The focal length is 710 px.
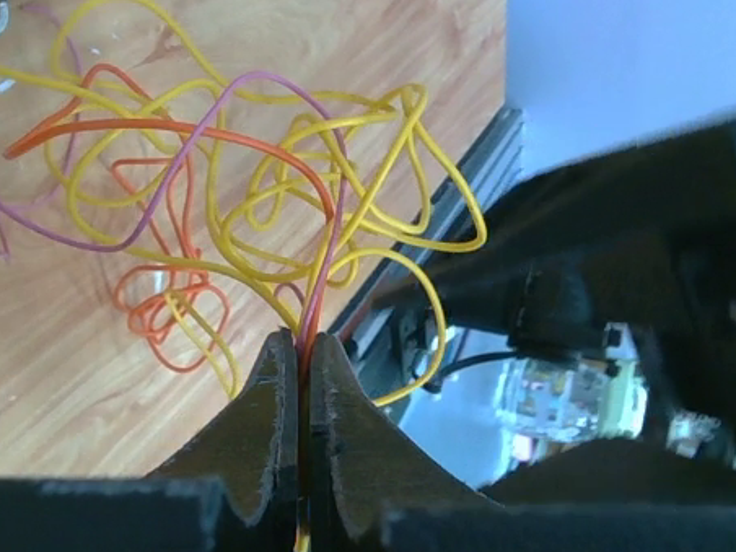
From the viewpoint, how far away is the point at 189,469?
0.254 feet

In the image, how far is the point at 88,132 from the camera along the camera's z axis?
234 millimetres

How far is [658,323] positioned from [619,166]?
0.066 m

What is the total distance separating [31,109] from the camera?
8.26 inches

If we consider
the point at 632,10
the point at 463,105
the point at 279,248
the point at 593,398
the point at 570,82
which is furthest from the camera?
the point at 593,398

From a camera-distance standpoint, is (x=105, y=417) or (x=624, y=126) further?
(x=624, y=126)

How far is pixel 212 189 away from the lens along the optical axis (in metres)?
0.293

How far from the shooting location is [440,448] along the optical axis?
2.405ft

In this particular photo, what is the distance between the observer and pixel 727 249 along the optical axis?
20.6 cm

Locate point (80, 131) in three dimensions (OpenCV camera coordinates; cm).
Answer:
(-9.0, -4.5, 21.2)

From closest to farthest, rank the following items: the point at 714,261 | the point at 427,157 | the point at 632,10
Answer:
1. the point at 714,261
2. the point at 427,157
3. the point at 632,10

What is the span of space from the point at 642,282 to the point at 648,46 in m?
0.605

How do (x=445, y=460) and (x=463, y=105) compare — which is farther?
(x=445, y=460)

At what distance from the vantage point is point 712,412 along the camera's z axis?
0.745 ft

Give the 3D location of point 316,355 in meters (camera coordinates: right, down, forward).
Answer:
(-0.009, 0.014, 0.124)

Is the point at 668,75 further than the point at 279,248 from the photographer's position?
Yes

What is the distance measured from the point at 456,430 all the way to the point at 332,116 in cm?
47.7

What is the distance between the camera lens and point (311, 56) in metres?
0.365

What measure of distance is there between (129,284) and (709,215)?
19.6cm

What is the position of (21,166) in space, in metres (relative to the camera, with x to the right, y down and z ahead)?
(-0.108, -0.034, 0.211)

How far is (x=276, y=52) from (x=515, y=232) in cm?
17.6

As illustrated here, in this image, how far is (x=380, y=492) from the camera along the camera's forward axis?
0.072m
